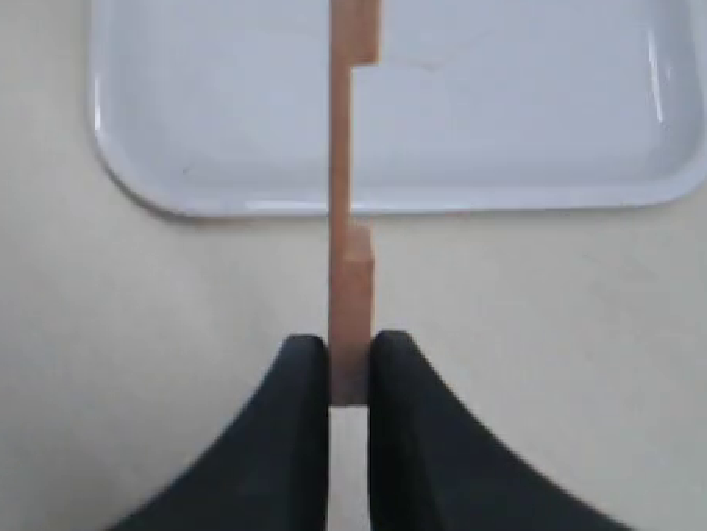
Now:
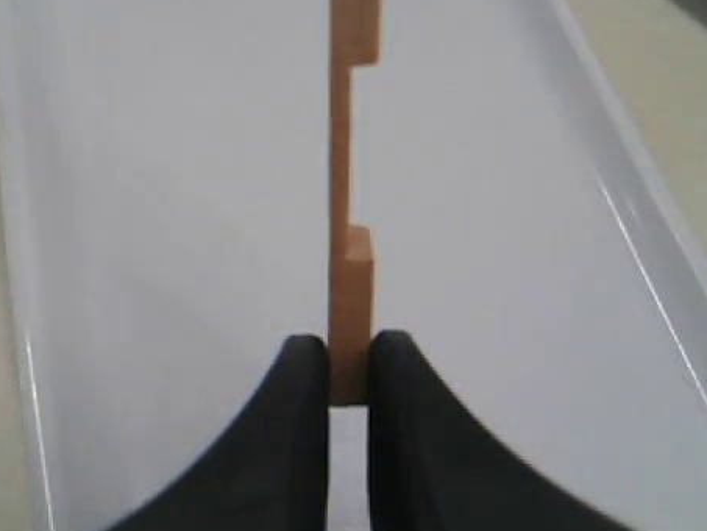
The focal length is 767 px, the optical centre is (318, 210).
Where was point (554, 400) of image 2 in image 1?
[507, 4]
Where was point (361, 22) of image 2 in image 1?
moved
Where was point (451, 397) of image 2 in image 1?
on the gripper
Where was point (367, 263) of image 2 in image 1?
moved
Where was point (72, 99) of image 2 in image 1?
out of view
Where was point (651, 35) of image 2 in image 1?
out of view
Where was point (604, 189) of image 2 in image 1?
out of view
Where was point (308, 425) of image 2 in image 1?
on the gripper
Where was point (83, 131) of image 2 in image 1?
out of view
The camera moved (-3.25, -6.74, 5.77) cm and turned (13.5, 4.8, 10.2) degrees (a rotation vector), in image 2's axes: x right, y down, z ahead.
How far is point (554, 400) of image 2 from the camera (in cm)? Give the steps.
Same point in image 1: (507, 4)
Lens distortion: small
With the camera's turn undone = (507, 4) rotated by (-13.5, -4.8, -10.2) degrees = (413, 168)
Parallax in y = 168 - 400 = -232 px
Pixels from centre = 168 - 210 = -42 px
Depth = (focal length · move down - pixels from centre · move ahead) / parallax = (767 · (-6.74) - (-42) · 5.77) / (-232) = (-5169.58 - (-242.34)) / (-232) = -4927.24 / (-232) = 21.2 cm
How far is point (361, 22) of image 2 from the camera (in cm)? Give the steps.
Same point in image 1: it moved, so can't triangulate
Depth by eye ≈ 9.9 cm
